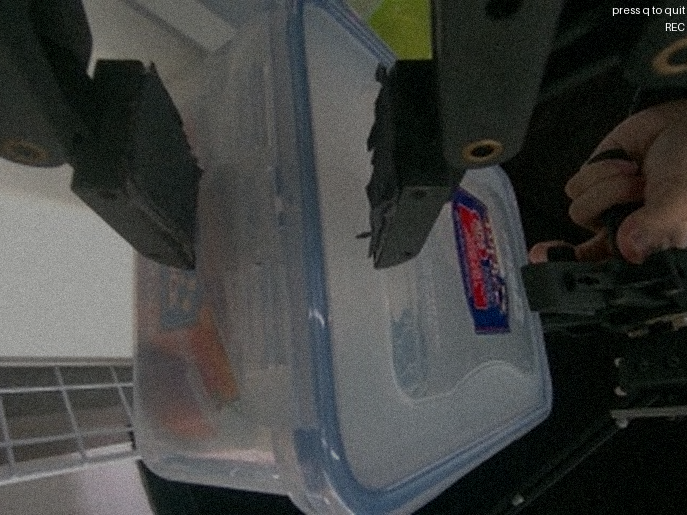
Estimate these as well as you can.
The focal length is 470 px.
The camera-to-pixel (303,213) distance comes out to 9.1 cm.
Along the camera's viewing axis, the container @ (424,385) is 14.7 cm out.
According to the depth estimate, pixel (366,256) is 12.2 cm from the camera.
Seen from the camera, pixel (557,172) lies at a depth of 125.4 cm.
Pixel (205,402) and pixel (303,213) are 4.8 cm apart.
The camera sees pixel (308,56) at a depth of 10.1 cm.
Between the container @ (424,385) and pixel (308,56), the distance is 10.1 cm.
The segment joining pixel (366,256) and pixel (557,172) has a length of 128.2 cm.
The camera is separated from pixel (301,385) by 8.4 cm.
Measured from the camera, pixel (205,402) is 10.2 cm away.
